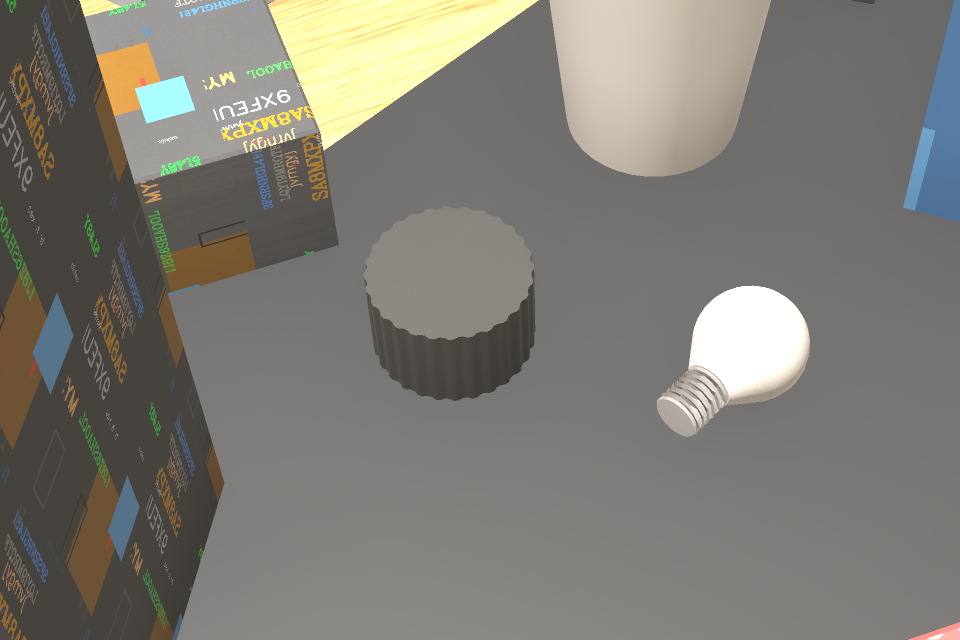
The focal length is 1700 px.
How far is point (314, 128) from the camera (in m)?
0.40
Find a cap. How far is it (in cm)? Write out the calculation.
Pixel: (451, 302)
Edge pixels: (439, 209), (467, 396)
Apparent span = sqrt((467 - 439)^2 + (396 - 209)^2) = 189 px
Real span ≈ 4.6 cm
Depth = focal length * real span / apparent span = 1700 * 4.6 / 189 = 41.4 cm
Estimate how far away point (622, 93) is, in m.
0.42
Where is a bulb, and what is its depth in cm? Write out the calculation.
Pixel: (737, 357)
Edge pixels: (704, 308), (748, 402)
Apparent span = sqrt((748 - 704)^2 + (402 - 308)^2) = 104 px
Real span ≈ 2.4 cm
Depth = focal length * real span / apparent span = 1700 * 2.4 / 104 = 39.2 cm
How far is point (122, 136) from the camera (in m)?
0.40
